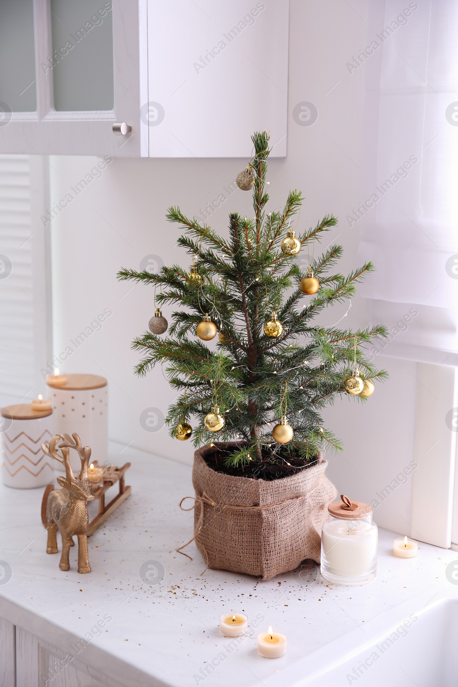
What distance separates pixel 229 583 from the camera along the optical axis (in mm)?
930

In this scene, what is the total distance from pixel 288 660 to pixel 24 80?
0.94 meters

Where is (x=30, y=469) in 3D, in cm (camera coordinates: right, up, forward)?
(-38, -24, 127)

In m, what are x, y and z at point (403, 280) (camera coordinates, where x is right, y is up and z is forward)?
(0.26, 0.09, 0.99)

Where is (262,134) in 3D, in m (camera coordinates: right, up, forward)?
(0.04, 0.27, 0.84)

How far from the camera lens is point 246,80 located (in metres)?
1.07

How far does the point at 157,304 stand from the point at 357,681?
0.88 m

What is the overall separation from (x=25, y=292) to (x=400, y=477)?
3.52 feet

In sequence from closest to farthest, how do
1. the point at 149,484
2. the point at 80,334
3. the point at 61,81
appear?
the point at 61,81 < the point at 149,484 < the point at 80,334

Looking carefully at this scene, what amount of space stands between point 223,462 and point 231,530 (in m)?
0.11

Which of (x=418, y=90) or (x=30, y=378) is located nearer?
(x=418, y=90)

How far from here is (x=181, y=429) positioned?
3.01ft

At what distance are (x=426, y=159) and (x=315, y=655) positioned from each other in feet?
2.21

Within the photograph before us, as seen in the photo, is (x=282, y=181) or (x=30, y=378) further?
(x=30, y=378)

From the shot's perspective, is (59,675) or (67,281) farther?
(67,281)

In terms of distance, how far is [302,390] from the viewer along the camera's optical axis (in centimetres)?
92

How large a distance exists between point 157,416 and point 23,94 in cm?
73

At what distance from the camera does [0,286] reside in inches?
67.9

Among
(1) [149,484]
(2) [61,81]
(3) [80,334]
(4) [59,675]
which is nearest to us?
(4) [59,675]

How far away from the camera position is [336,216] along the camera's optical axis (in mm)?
1093

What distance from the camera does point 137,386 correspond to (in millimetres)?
1527

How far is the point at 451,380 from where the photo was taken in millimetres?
998

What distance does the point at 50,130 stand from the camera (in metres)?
1.02
